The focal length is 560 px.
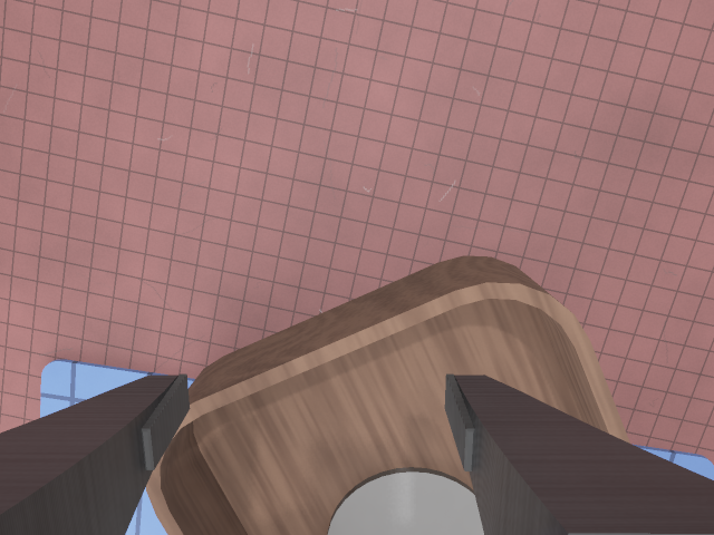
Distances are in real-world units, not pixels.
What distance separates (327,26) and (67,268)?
16.2 cm

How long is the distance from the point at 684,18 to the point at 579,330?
13.9 centimetres

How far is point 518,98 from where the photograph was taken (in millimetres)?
243

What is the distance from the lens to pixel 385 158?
0.249 metres

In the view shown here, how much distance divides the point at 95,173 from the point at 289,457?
0.532 ft

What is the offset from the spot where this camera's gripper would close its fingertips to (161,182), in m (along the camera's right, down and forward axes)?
(-0.078, -0.069, 0.113)

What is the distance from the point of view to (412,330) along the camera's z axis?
26.1 cm

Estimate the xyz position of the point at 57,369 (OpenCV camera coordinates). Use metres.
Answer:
(-0.145, 0.050, 0.271)

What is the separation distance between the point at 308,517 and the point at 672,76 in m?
0.264

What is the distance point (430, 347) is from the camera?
263mm

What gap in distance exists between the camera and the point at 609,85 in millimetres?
242

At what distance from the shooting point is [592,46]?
23.8cm

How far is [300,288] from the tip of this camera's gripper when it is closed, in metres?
0.126

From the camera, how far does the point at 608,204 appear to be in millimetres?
253

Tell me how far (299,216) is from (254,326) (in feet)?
0.187

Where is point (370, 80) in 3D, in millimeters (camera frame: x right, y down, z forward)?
(6, -80, 242)

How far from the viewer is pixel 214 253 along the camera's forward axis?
0.852 feet

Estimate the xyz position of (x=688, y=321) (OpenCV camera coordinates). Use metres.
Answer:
(0.154, 0.025, 0.265)

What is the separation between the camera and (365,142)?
0.813ft

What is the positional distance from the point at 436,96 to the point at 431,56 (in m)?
0.017
